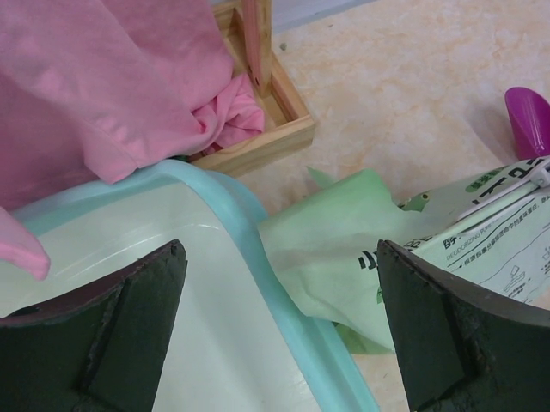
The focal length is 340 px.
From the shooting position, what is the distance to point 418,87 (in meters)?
0.491

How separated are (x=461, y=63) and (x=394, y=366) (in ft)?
1.465

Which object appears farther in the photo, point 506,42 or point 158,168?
point 506,42

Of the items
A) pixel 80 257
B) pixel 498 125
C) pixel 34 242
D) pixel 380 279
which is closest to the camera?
pixel 380 279

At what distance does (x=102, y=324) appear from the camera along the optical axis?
82mm

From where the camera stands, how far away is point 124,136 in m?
0.225

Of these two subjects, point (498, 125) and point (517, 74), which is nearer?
point (498, 125)

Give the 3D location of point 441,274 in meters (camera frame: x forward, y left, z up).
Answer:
(0.103, -0.050, -0.021)

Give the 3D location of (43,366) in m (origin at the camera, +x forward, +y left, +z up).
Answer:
(0.062, 0.044, -0.030)

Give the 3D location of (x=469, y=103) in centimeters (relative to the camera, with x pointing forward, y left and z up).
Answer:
(48.3, -27.7, 15.0)

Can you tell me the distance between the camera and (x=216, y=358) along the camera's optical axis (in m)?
0.365

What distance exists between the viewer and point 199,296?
1.266 feet

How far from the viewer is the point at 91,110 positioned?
0.647 feet

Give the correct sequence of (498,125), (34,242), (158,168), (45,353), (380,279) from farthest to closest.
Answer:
(498,125)
(158,168)
(34,242)
(380,279)
(45,353)

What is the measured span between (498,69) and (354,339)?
18.01 inches

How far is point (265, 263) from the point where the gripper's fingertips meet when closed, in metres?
0.101

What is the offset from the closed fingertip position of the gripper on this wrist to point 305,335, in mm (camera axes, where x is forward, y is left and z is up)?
(80, -17, -69)

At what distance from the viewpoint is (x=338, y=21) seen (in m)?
0.532

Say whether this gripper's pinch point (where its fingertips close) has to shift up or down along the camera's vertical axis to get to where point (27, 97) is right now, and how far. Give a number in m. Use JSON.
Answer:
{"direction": "up", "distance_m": 0.078}

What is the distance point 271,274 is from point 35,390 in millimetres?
186

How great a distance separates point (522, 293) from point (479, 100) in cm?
32.2

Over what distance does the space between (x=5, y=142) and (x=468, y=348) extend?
0.827 feet

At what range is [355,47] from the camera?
51.5 centimetres

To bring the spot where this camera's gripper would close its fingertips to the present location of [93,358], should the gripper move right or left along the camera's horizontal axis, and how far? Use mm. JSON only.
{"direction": "left", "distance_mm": 44}

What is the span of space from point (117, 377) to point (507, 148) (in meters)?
0.531

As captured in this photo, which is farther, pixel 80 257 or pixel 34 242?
pixel 80 257

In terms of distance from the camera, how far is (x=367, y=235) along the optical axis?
0.233 meters
